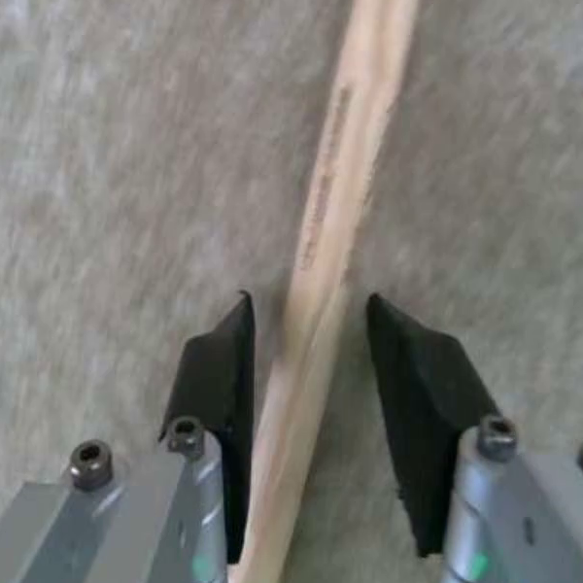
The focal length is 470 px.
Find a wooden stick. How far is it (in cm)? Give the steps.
Pixel: (328, 232)
Endpoints: (284, 307), (342, 321)
Apparent span = √((342 - 284)² + (321 - 307)²) = 60 px
Actual span ≈ 1.6 cm
Depth = focal length · actual span / apparent span = 470 · 1.6 / 60 = 12.5 cm
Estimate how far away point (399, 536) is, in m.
0.126
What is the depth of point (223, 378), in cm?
9.4
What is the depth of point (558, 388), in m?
0.118
